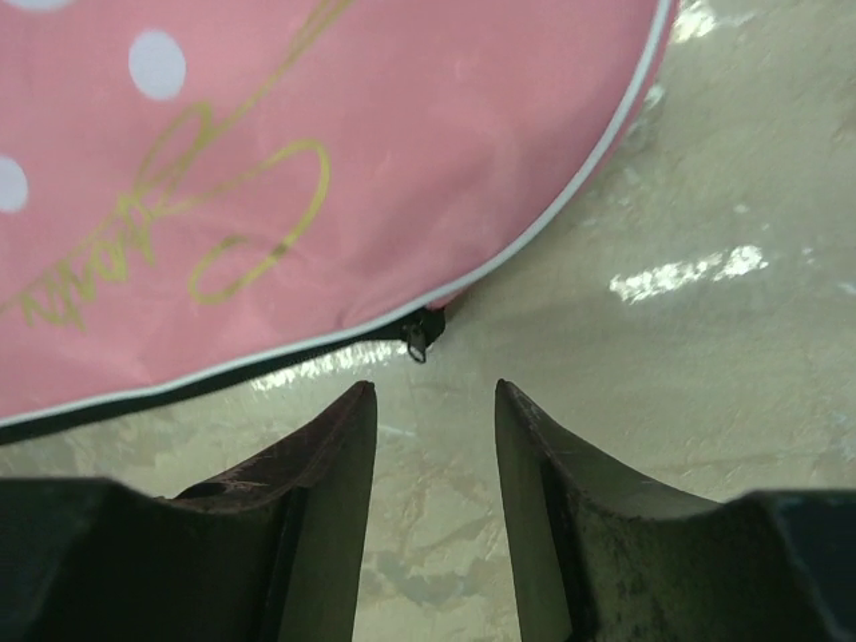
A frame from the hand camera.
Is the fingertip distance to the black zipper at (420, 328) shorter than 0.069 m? yes
